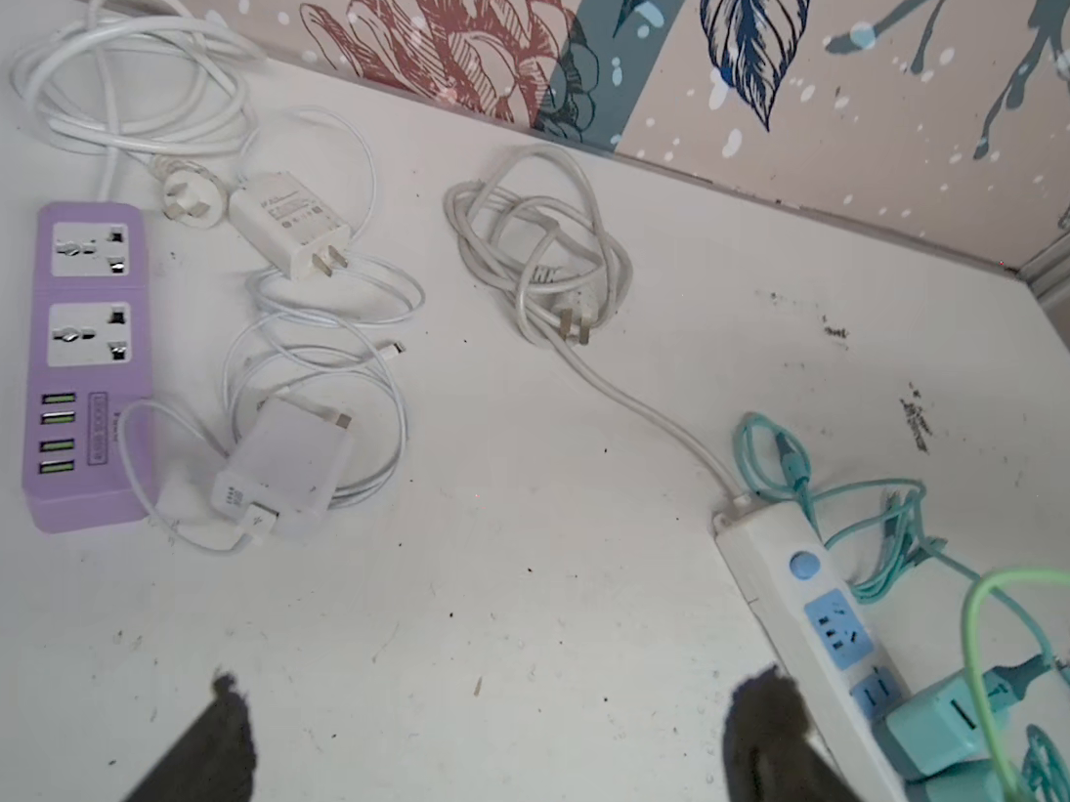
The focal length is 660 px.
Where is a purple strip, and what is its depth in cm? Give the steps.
Pixel: (84, 367)
Edge pixels: (79, 529), (101, 202)
Apparent span = √((101 − 79)² + (529 − 202)²) = 328 px
Real span ≈ 16.1 cm
Depth = focal length × real span / apparent span = 660 × 16.1 / 328 = 32.4 cm
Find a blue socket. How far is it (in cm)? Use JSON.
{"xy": [837, 632], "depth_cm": 36.7}
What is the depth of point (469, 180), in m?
0.519
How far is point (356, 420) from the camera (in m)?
0.369
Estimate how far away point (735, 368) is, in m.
0.503
